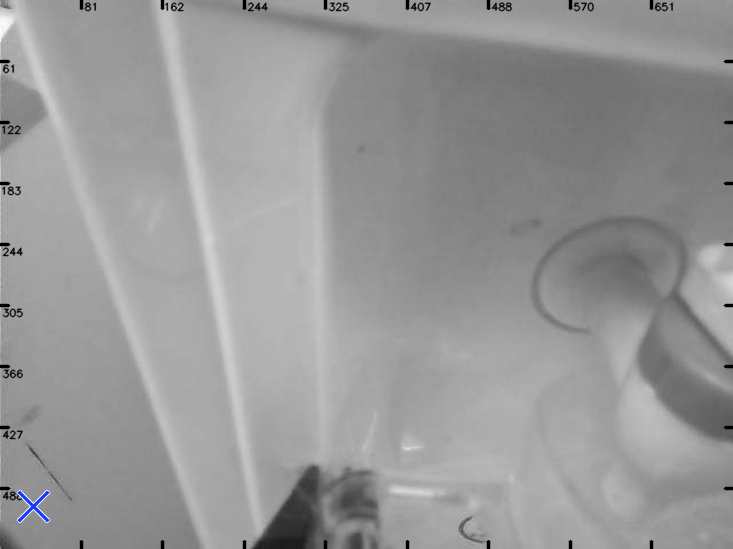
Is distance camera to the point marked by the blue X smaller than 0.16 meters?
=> no
